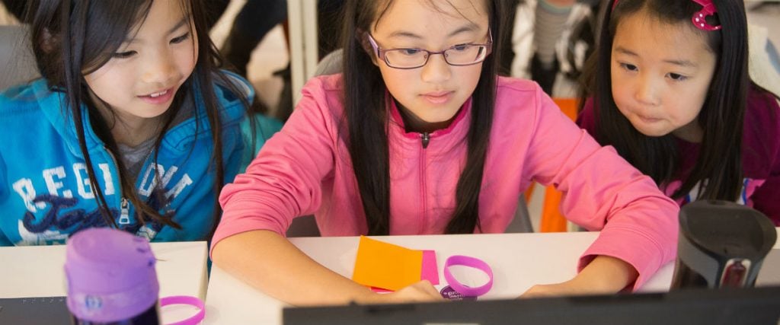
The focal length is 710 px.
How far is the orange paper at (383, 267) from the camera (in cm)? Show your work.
Opposite edges: (354, 261), (421, 278)
True size ≈ 9.1 cm
Size in pixels = √((421 - 354)² + (278 - 261)²) = 69 px
Distance from the camera = focal length × true size / size in pixels = 710 × 9.1 / 69 = 93.6 cm
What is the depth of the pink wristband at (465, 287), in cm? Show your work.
Opposite edges: (443, 275), (493, 275)
True size ≈ 6.5 cm
Size in pixels = 493 - 443 = 50 px
Distance from the camera = focal length × true size / size in pixels = 710 × 6.5 / 50 = 92.3 cm
